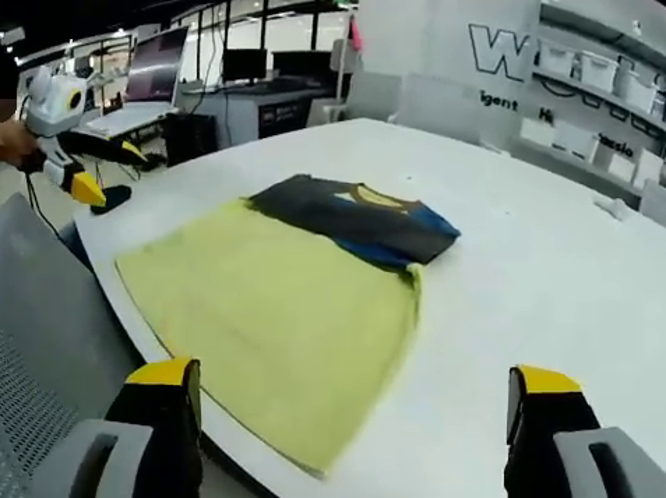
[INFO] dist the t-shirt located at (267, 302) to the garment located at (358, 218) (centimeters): 18.3
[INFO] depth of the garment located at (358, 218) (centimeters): 41.6
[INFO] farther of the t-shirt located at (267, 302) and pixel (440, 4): pixel (440, 4)
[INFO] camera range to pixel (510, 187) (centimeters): 65.4
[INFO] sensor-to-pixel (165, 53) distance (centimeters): 58.6
